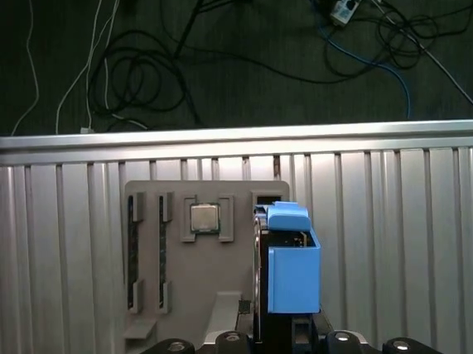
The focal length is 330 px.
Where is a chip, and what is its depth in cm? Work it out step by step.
Location: (203, 217)
Edge pixels: (190, 218), (219, 218)
Apparent span = 219 − 190 = 29 px
Actual span ≈ 3.4 cm
Distance = focal length × actual span ÷ apparent span = 330 × 3.4 ÷ 29 = 38.7 cm
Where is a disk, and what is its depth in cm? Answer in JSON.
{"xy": [291, 258], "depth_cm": 11.8}
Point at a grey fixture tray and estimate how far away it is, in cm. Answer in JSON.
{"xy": [211, 267], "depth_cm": 41.3}
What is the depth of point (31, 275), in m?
0.414
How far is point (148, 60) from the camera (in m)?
1.258
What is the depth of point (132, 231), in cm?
38.9
